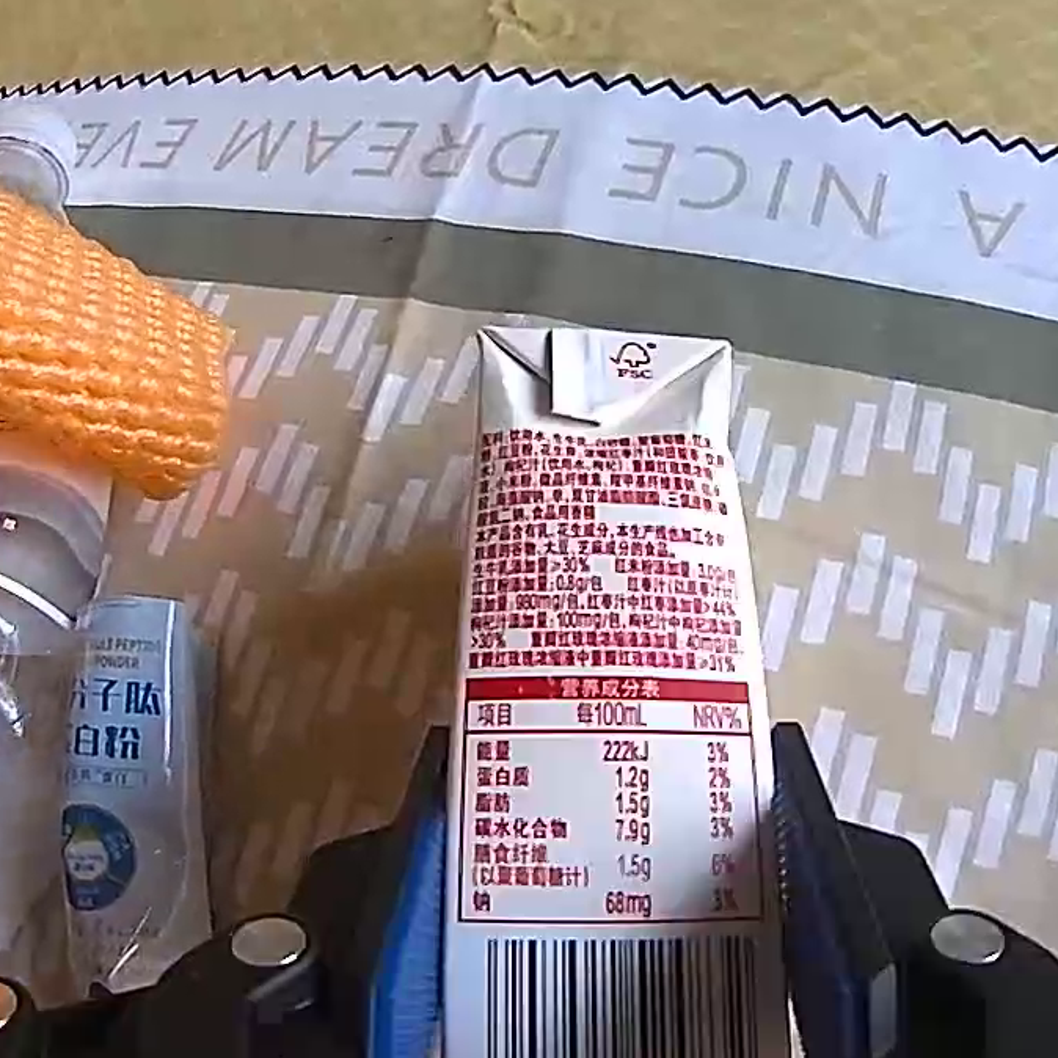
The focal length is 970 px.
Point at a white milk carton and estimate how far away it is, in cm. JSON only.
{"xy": [609, 733], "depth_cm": 10.6}
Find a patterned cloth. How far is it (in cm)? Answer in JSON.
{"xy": [1002, 592], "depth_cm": 17.3}
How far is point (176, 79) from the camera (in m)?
0.253
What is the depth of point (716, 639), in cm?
11.3
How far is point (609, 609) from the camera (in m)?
0.113
